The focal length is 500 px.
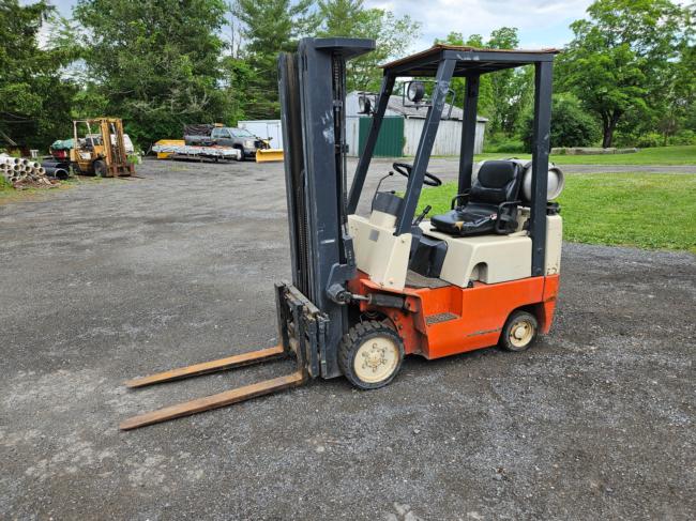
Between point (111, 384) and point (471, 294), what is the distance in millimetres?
3083

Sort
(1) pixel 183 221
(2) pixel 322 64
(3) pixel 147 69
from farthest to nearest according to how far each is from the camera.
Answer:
(3) pixel 147 69 → (1) pixel 183 221 → (2) pixel 322 64

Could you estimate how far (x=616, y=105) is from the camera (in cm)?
3812

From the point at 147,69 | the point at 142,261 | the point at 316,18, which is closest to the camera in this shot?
the point at 142,261

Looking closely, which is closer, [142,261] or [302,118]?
[302,118]

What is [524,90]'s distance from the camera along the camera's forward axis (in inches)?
2253

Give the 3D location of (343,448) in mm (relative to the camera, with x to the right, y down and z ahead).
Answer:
(-31, 1230, 3295)

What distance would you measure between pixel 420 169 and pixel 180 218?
379 inches

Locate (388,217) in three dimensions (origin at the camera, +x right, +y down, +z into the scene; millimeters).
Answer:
(316, -337, 3973)

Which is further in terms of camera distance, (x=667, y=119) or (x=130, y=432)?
(x=667, y=119)

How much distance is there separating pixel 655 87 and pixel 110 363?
4506 cm

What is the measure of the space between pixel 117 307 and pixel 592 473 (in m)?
5.28

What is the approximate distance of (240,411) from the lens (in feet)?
12.3

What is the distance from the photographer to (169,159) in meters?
30.3

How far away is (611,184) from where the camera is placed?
628 inches

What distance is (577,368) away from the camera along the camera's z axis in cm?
440

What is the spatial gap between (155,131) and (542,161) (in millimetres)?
35608

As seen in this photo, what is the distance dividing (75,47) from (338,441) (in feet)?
87.0

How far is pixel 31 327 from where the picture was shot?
5.46 meters

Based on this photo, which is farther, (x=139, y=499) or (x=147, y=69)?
(x=147, y=69)

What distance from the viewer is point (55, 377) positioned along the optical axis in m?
4.35

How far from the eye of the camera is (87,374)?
14.4 feet

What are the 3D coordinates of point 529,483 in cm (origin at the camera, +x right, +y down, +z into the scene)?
(107, 132, 298)
